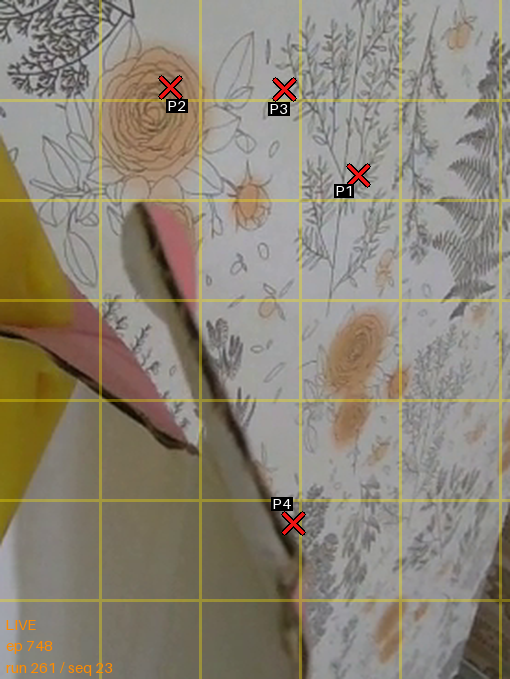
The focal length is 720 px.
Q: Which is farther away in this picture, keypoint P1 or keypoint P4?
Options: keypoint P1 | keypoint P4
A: keypoint P4
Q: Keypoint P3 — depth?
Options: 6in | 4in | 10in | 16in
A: 10in
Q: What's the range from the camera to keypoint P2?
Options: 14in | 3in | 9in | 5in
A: 9in
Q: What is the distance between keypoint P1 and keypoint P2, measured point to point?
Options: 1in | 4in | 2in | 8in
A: 4in
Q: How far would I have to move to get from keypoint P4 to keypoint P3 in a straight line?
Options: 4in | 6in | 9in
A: 9in
